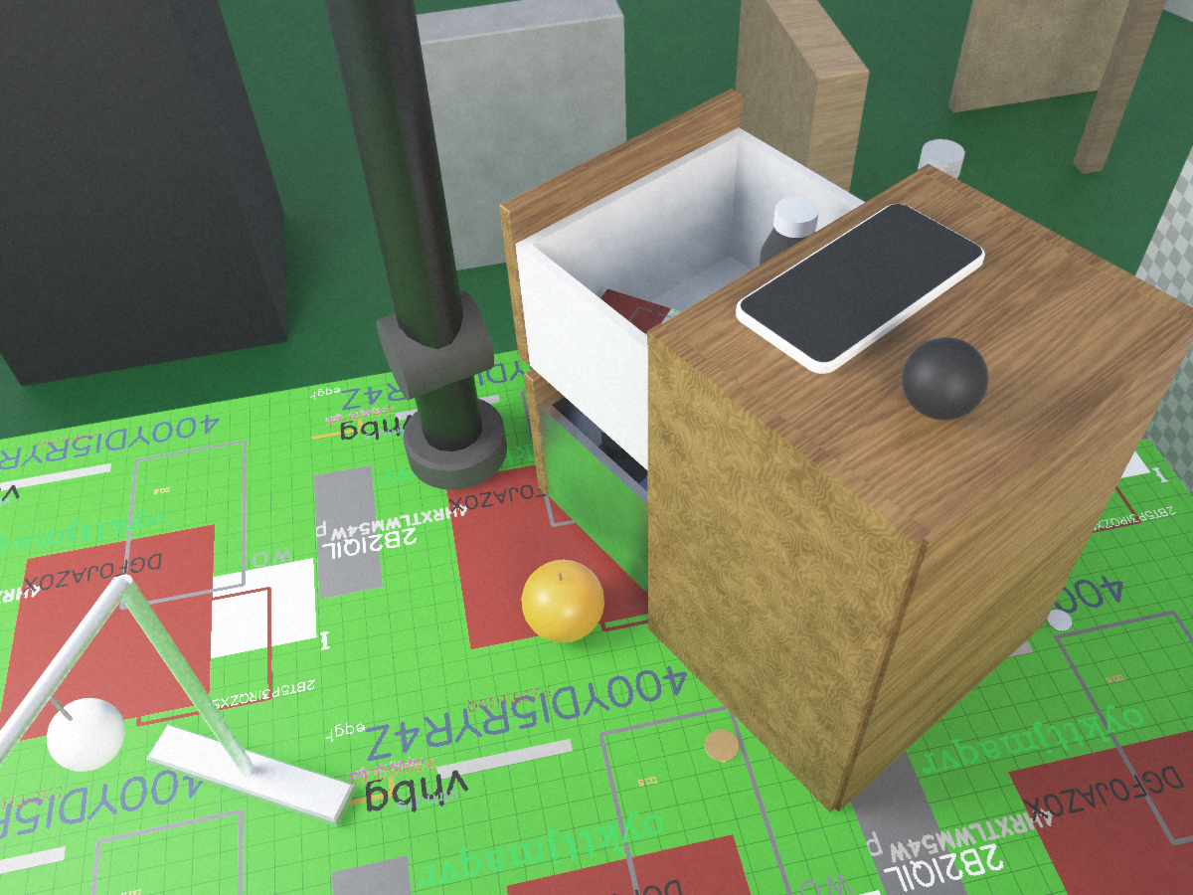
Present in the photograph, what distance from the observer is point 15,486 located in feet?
3.27

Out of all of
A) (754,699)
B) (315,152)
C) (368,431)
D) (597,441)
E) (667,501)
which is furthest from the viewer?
(315,152)

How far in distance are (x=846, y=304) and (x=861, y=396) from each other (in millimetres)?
66

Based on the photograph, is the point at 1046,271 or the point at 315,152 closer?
the point at 1046,271

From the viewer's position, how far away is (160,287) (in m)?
2.12

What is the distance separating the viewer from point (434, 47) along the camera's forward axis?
6.613 feet

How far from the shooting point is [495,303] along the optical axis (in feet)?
7.68

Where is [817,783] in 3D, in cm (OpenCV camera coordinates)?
(15.7, 23.8, 75.5)

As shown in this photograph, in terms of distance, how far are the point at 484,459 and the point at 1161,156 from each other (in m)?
2.33

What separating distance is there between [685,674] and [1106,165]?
2270mm

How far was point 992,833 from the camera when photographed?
75.0cm

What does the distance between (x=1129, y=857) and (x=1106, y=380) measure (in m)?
0.37

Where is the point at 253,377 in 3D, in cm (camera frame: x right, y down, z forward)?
(-71.5, -14.6, 222.0)

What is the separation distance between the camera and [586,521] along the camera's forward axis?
2.981 feet

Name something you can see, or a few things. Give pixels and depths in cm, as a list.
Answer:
- phone [859,286]: 62.7 cm

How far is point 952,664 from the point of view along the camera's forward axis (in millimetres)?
720

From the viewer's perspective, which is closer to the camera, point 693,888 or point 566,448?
point 693,888

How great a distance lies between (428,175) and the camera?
2.428ft
